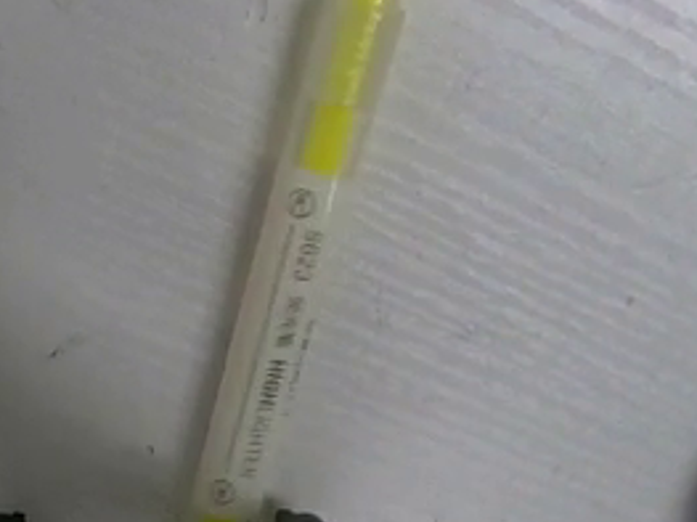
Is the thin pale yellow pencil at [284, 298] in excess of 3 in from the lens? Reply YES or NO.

YES.

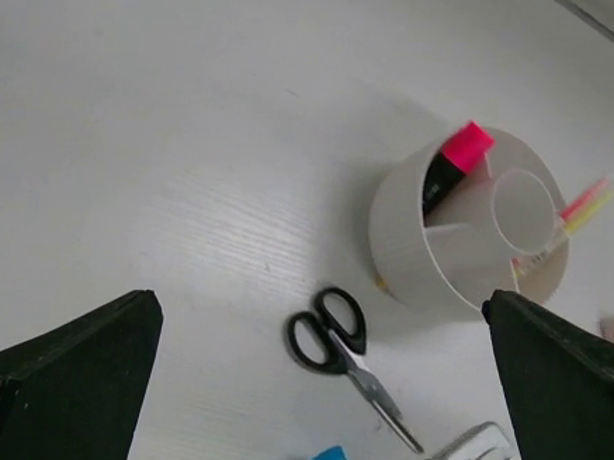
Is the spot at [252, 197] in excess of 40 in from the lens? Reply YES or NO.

NO.

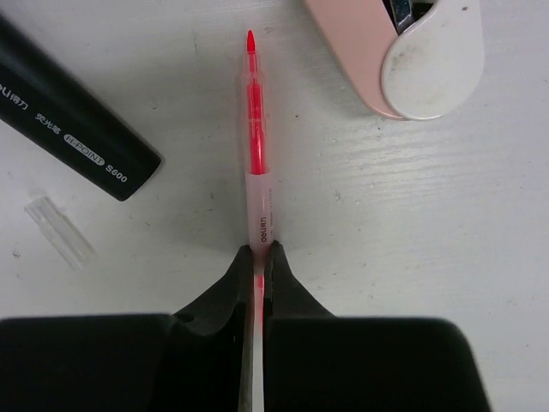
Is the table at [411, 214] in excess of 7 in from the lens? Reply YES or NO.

NO.

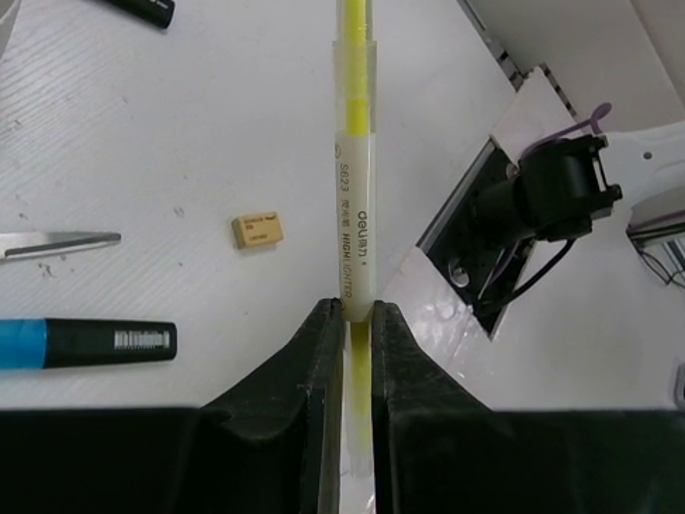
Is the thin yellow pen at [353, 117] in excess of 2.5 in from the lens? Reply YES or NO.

YES.

